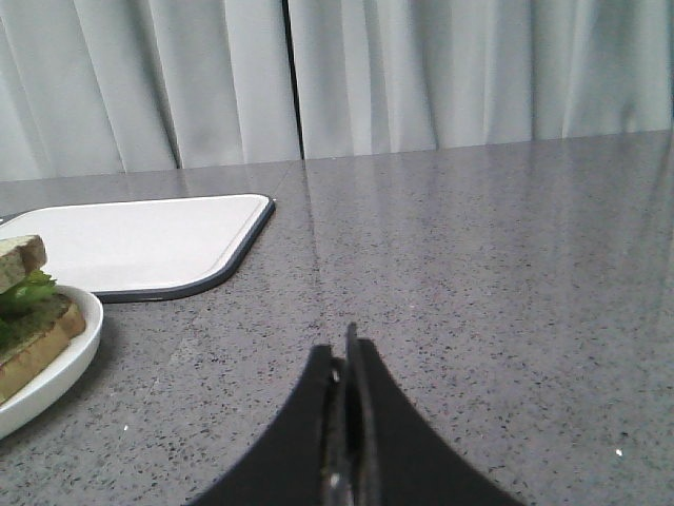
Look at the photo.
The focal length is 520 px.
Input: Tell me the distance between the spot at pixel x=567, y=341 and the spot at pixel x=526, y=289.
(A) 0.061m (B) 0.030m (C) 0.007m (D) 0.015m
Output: (A) 0.061m
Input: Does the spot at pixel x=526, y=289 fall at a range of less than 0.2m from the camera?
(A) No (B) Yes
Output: (A) No
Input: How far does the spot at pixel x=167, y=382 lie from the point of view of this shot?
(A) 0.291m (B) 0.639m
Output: (A) 0.291m
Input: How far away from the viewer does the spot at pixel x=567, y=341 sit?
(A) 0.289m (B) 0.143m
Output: (A) 0.289m
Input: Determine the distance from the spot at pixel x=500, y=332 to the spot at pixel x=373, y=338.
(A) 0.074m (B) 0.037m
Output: (A) 0.074m
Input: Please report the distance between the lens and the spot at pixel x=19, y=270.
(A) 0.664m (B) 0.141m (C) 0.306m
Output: (C) 0.306m
